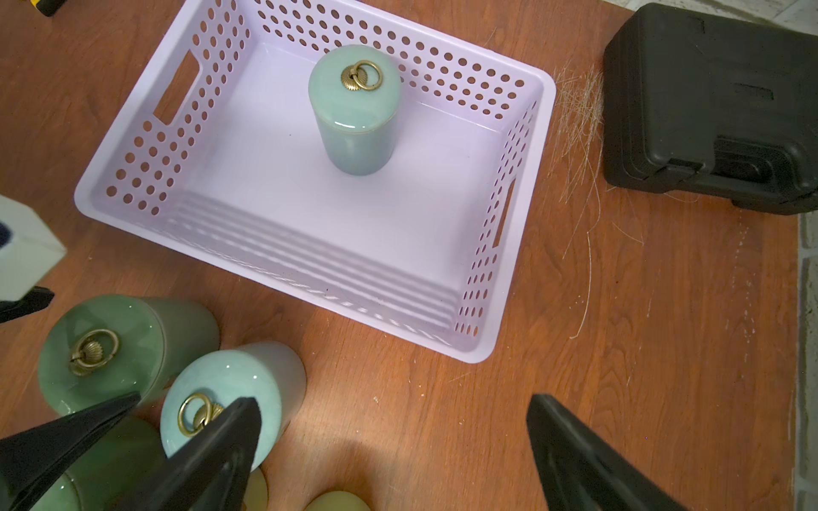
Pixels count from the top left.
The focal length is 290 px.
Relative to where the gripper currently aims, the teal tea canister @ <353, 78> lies 3.6 cm to the left and 10.1 cm up.
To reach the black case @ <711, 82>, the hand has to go right.
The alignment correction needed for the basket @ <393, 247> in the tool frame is 0.5 cm to the left and 4.5 cm down.
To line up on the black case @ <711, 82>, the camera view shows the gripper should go up.
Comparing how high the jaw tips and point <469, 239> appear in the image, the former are lower.
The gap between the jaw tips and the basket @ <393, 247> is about 21.8 cm.
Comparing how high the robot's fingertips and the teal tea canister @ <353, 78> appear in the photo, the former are lower.
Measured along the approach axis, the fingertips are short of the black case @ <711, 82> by 28.3 cm.
